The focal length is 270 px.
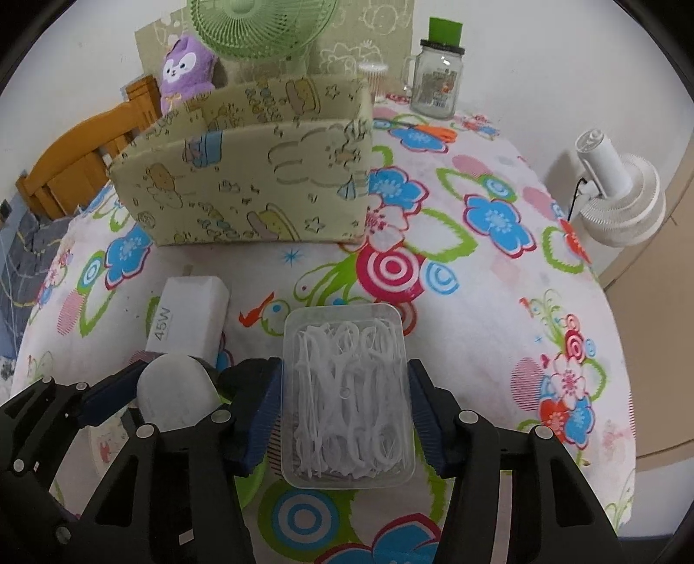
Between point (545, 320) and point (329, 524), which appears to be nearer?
point (329, 524)

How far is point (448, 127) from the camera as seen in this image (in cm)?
33.8

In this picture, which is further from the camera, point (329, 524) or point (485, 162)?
point (485, 162)

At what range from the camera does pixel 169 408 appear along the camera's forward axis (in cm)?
10.1

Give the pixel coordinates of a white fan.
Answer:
[620, 195]

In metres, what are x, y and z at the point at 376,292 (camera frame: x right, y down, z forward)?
(0.021, -0.003, 0.180)

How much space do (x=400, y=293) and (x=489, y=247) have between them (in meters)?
0.098

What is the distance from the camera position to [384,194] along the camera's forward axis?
0.235 m

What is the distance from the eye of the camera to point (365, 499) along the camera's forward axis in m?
0.113

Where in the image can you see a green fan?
[264,26]

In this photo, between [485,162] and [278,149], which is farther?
[485,162]

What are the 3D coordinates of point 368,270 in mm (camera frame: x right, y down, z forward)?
(17, -19, 190)

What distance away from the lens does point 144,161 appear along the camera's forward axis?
0.121 meters

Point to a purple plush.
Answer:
[187, 72]

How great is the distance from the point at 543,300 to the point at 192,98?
0.400 metres

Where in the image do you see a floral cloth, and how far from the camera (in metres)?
(477, 303), 0.174 metres

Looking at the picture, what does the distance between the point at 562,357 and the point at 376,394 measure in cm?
15.4

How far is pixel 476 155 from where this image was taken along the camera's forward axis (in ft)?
0.954

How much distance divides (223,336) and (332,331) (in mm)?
82

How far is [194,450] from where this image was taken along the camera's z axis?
0.187ft

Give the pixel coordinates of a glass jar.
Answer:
(436, 82)

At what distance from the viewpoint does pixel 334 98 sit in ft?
0.704
